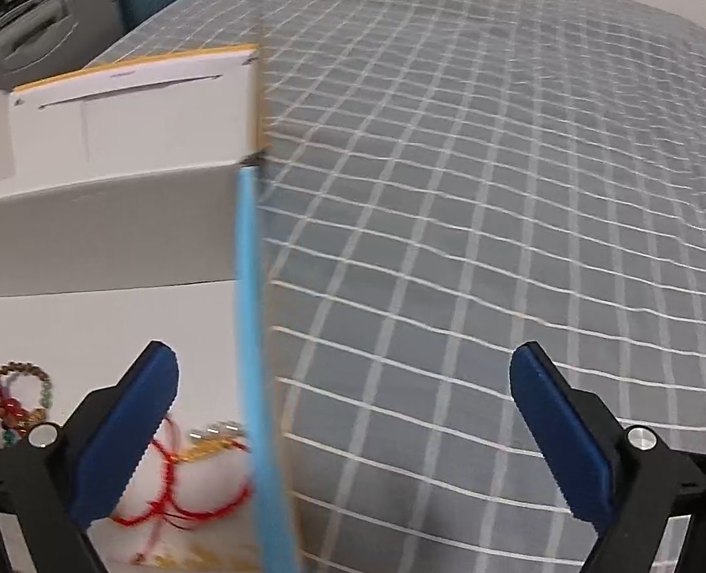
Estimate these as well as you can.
In camera coordinates, point (98, 369) has a depth of 0.282 m.
In camera coordinates, point (166, 249) has a depth of 0.288 m.
In camera coordinates, point (460, 375) has a depth of 0.290 m.
In camera coordinates, point (470, 135) has a depth of 0.461 m.
In camera coordinates, point (292, 551) has a depth of 0.140 m.
In camera coordinates, point (682, 178) has a depth of 0.437 m.
The distance from the camera to point (644, 191) is 0.416 m.
Point (644, 191) and point (470, 135) sit about 0.232 m from each other.
